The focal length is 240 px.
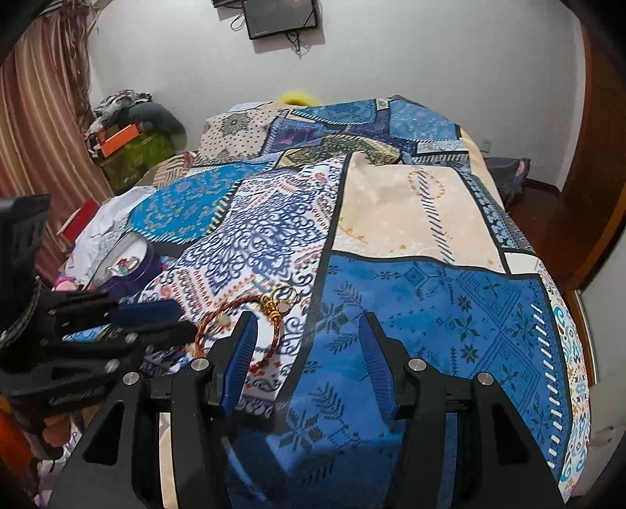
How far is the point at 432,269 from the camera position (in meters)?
0.165

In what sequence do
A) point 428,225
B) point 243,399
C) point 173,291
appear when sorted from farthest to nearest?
point 428,225 → point 173,291 → point 243,399

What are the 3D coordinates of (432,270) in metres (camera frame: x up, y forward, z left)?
(-0.008, 0.164, -0.096)

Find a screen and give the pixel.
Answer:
(279, 16)

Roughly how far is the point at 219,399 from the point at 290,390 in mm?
54

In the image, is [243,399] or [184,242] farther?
[184,242]

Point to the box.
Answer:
(128, 266)

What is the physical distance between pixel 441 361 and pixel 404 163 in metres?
0.369

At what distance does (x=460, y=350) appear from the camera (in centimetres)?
12.1

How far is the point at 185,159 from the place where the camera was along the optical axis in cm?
97.5

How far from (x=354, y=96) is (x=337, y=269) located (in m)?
1.412

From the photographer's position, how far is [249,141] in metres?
0.585

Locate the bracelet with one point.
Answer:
[275,322]

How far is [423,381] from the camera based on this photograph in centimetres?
6.4

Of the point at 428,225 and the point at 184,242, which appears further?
the point at 184,242

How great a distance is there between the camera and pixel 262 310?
161mm

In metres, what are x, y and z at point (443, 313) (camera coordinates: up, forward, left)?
(-0.036, 0.139, -0.092)

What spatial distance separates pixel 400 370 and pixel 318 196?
0.190 m

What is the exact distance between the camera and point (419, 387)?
0.208 ft

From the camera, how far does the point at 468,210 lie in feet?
0.733
